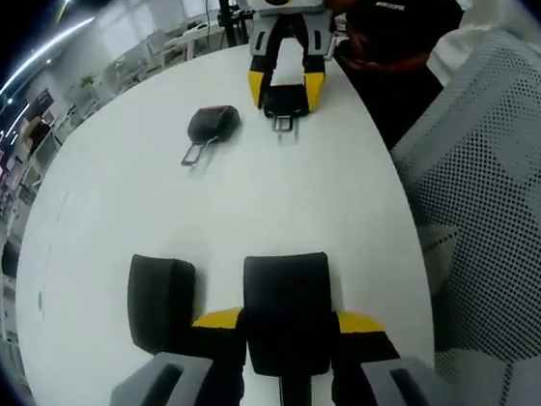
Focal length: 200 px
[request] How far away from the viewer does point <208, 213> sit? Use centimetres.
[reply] Estimated at 17.3 centimetres.
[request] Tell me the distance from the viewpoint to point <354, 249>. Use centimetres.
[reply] It's about 13.8 centimetres away.
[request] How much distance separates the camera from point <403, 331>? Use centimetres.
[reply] Roughly 10.0 centimetres.
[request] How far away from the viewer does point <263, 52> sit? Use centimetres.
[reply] The camera is 19.9 centimetres from point <263, 52>.
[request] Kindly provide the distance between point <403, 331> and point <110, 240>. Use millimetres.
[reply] ~287 millimetres
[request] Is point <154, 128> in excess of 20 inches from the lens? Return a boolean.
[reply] False
